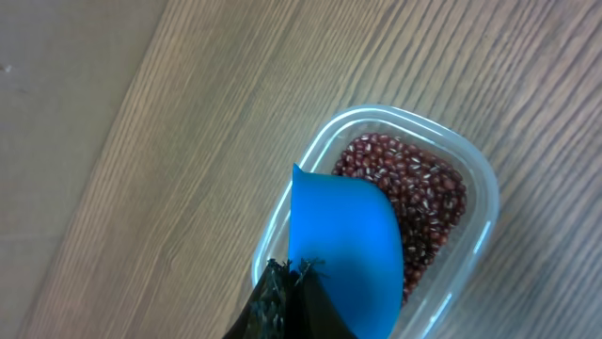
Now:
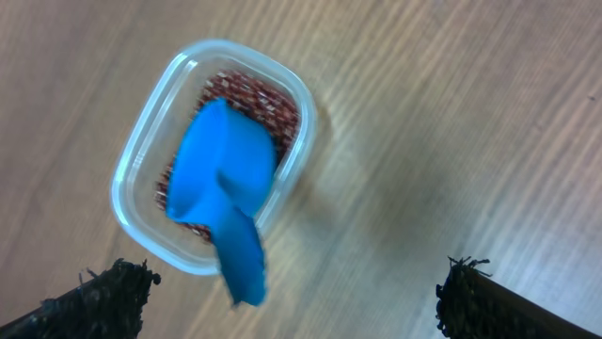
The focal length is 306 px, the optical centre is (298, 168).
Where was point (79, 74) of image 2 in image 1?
[208, 135]
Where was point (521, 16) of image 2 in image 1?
out of view
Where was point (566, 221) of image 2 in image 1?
out of view
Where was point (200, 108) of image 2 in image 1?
[338, 173]
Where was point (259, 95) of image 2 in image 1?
[409, 160]
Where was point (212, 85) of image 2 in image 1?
[354, 149]
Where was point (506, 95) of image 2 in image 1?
out of view
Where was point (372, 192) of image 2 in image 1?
[555, 276]
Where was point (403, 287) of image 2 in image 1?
out of view
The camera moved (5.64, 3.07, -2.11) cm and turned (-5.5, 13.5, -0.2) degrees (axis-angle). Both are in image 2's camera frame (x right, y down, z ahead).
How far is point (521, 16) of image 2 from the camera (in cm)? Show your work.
In image 1: out of view, so can't triangulate
Depth ≈ 25.1 cm
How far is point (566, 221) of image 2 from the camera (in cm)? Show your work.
In image 1: out of view, so can't triangulate
Depth ≈ 24.7 cm
